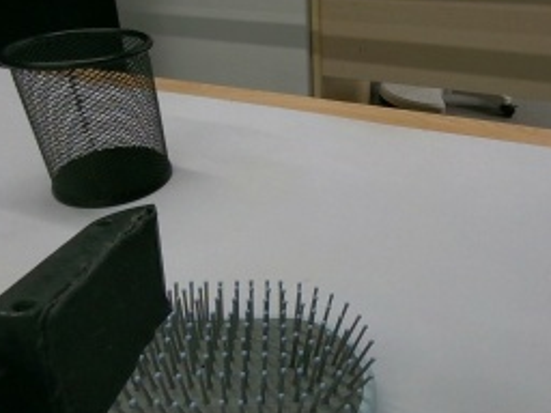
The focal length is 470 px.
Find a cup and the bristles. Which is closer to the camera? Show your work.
Cup: at (91, 117), depth ≈ 28.2 cm
Bristles: at (242, 366), depth ≈ 18.9 cm
Comparison: 18.9 < 28.2
Closer to the camera: bristles
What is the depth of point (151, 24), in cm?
167.1
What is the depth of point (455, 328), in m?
0.21
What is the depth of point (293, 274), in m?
0.25
